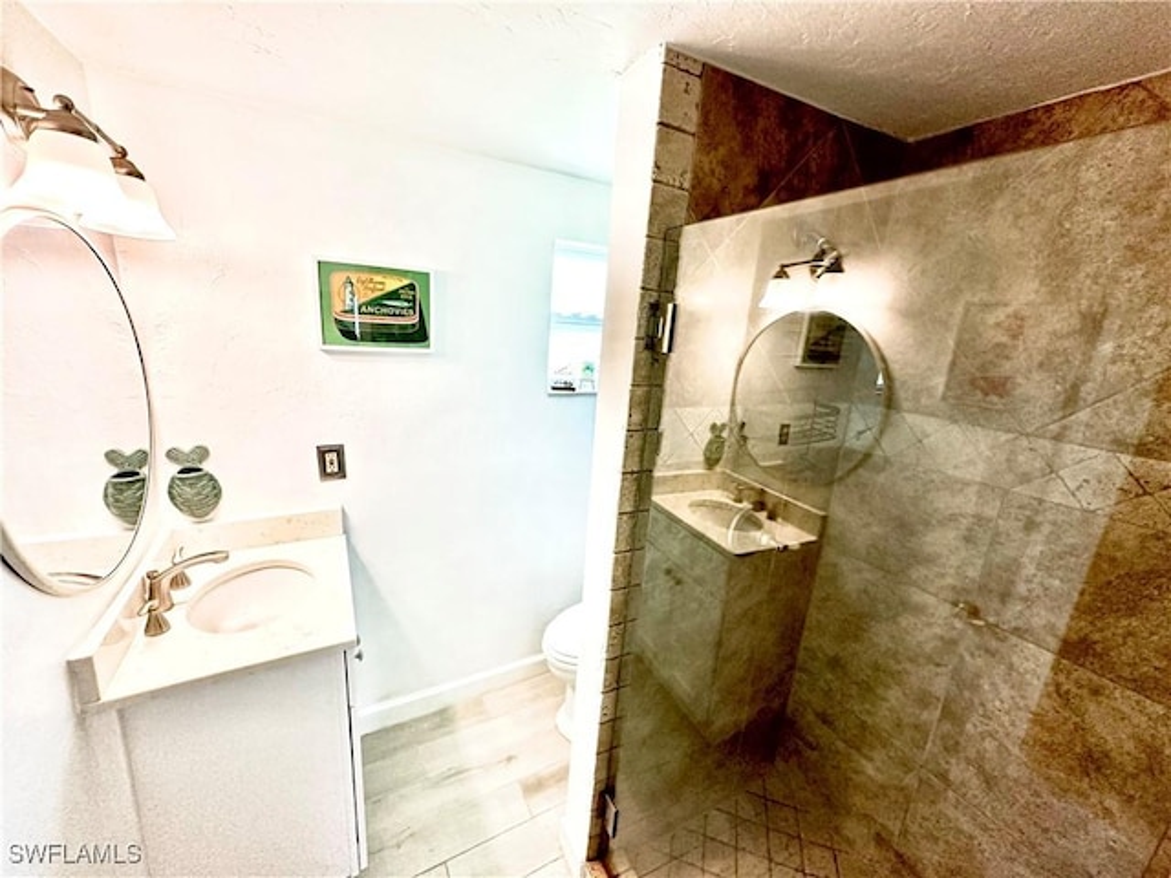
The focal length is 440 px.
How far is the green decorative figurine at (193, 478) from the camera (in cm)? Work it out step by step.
Edges: (196, 445), (196, 521)
True size ~ 23.3 cm
Size in the image = 521 - 445 = 76 px
Distance = focal length * true size / size in the image = 440 * 23.3 / 76 = 134.9 cm
